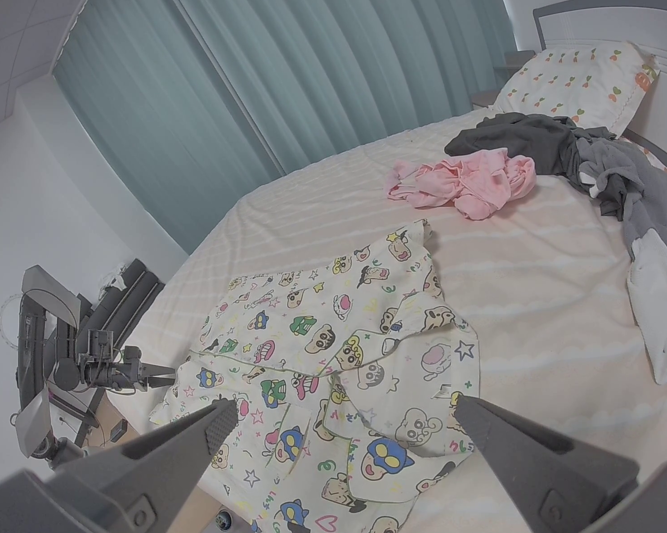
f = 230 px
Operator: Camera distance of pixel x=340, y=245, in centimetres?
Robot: 53.8 centimetres
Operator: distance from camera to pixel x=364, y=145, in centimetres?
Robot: 115.7 centimetres
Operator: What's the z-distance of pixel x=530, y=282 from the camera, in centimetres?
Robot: 25.7 centimetres
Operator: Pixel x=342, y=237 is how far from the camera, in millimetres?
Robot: 557 millimetres
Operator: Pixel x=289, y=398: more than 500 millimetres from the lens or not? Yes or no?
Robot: no
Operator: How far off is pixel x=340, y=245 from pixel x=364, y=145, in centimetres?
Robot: 86.7 centimetres
